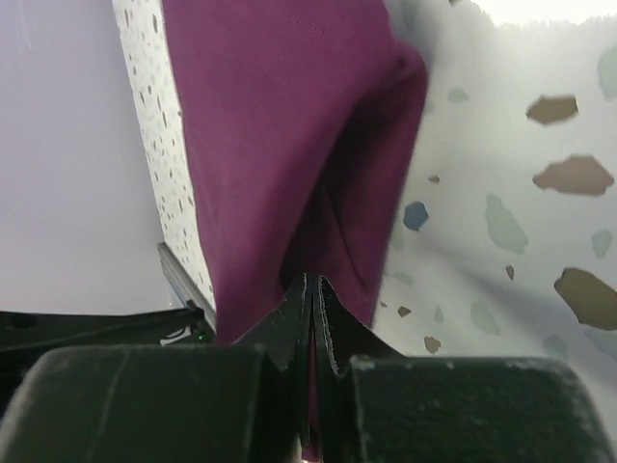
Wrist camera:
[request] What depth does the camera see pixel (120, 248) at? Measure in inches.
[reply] About 29.3 in.
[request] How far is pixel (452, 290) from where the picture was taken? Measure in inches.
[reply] 6.3 in or so.
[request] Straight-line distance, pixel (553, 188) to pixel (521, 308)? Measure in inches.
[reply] I'd say 1.8 in.
